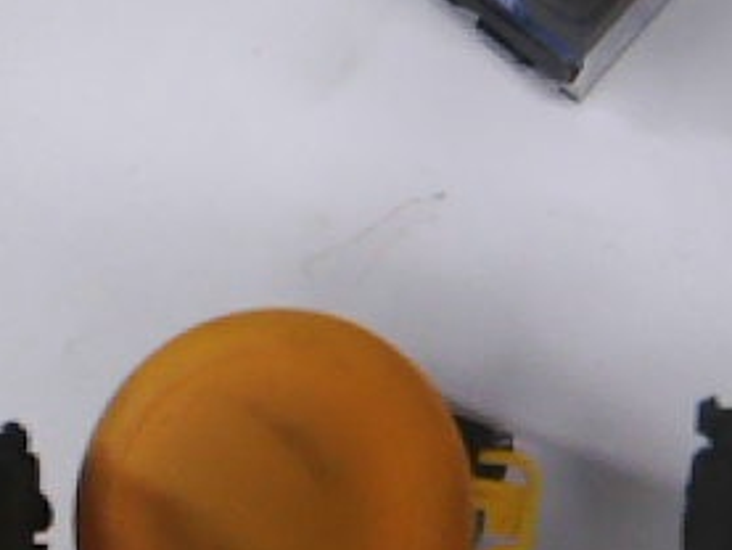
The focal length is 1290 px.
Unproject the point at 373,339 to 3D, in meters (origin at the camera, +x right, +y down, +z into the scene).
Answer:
(0.001, 0.006, 0.126)

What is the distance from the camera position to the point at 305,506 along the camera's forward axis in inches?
4.74

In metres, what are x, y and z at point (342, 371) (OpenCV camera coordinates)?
(-0.002, 0.009, 0.122)

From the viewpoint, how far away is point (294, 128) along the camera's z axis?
0.669 feet

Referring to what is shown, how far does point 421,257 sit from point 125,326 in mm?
47

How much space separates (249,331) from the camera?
12.5 centimetres

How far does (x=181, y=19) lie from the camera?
0.209m

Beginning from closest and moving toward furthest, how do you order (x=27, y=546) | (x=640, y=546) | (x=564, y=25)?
(x=27, y=546) < (x=564, y=25) < (x=640, y=546)

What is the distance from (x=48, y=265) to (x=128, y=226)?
0.55 inches

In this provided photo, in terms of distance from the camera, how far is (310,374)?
122 mm

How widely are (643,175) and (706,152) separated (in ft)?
0.033

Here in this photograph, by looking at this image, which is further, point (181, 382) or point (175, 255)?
point (175, 255)

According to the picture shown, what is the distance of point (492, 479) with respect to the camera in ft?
0.523

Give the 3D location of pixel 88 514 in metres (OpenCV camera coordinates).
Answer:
(-0.026, 0.023, 0.125)

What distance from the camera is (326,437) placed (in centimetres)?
12.1

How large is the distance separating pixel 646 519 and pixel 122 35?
0.111 m

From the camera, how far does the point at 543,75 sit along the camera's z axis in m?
0.200

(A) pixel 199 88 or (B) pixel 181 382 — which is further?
(A) pixel 199 88

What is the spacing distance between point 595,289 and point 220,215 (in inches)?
2.33

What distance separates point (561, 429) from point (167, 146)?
75 millimetres

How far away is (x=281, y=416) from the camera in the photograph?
12.2 cm

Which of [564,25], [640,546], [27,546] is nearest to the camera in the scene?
[27,546]

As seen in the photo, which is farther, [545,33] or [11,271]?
[11,271]
